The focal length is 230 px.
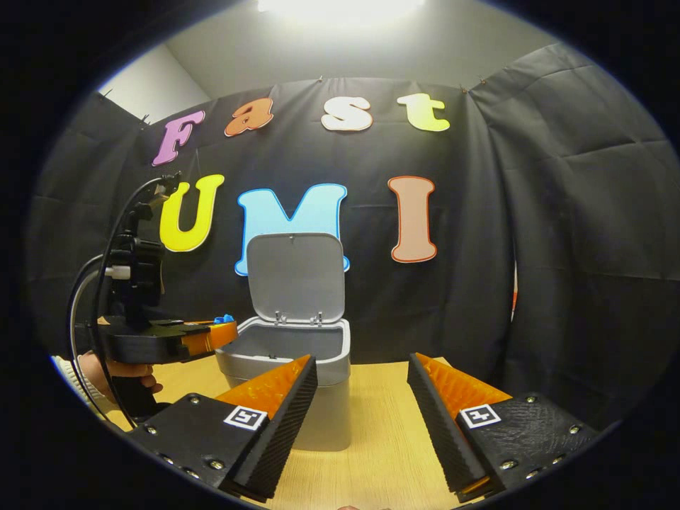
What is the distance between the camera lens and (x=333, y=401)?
0.247 meters

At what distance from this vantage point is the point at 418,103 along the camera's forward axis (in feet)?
2.192

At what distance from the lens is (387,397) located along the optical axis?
18.24 inches

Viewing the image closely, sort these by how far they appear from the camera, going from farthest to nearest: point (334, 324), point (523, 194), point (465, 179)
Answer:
point (465, 179) → point (523, 194) → point (334, 324)

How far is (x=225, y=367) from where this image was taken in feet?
0.824

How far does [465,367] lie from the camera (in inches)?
24.54

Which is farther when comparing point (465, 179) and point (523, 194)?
point (465, 179)

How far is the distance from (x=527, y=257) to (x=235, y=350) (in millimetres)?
779

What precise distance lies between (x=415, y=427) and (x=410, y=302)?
0.431m

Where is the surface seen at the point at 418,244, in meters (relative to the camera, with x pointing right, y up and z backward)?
(0.237, 0.039, -0.653)

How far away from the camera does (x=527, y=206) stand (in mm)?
497

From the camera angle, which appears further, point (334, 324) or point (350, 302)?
point (350, 302)

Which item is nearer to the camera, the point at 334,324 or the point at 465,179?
the point at 334,324

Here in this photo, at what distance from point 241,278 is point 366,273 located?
39.0cm

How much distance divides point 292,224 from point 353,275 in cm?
24.4

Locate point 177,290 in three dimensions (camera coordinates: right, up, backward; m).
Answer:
(-0.610, -0.140, -0.667)

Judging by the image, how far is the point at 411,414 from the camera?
14.67 inches

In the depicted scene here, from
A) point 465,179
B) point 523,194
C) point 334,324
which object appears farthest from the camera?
point 465,179

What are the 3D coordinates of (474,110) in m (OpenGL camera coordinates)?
(0.542, 0.712, -0.631)

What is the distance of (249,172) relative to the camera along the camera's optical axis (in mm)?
670

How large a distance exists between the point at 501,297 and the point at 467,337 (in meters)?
0.197

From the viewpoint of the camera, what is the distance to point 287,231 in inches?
24.95

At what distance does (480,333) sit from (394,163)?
0.710m
